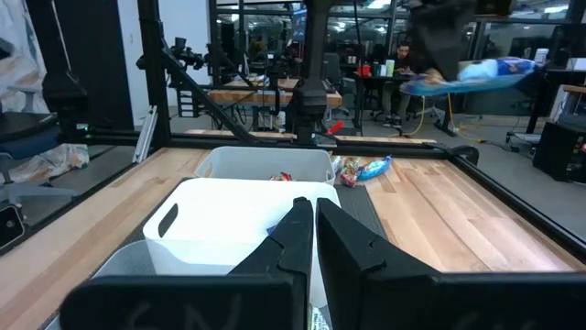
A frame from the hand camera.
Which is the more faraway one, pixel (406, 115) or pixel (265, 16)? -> Pixel (406, 115).
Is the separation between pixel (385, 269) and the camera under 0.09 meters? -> Yes.
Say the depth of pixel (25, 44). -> 2.30 meters.
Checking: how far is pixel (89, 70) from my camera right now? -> 2.98 meters.
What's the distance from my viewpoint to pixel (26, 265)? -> 0.34 meters.
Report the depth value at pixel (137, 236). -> 0.40 meters.
